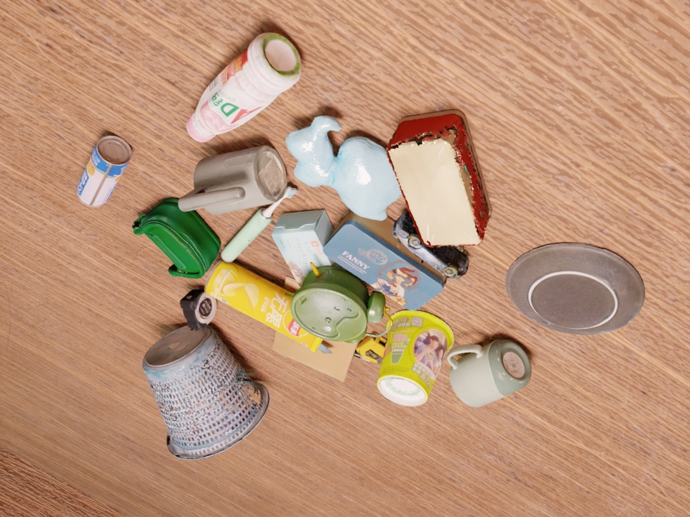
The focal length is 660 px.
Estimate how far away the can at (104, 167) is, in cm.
103.4
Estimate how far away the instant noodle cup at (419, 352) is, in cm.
104.7
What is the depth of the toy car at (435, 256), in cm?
89.9
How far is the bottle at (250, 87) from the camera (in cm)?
82.3
